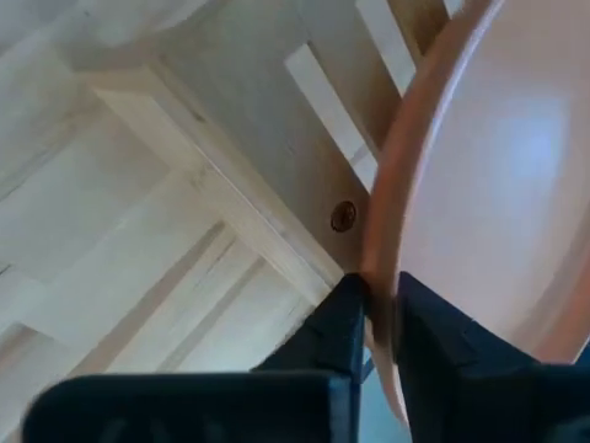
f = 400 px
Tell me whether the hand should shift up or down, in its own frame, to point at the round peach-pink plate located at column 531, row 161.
The gripper should go up.
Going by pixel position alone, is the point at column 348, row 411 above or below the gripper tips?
The point at column 348, row 411 appears below the gripper tips in the image.
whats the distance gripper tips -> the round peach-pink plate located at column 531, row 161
0.095 metres from the fingertips.
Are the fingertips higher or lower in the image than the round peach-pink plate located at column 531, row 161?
In the image, the fingertips appear lower than the round peach-pink plate located at column 531, row 161.
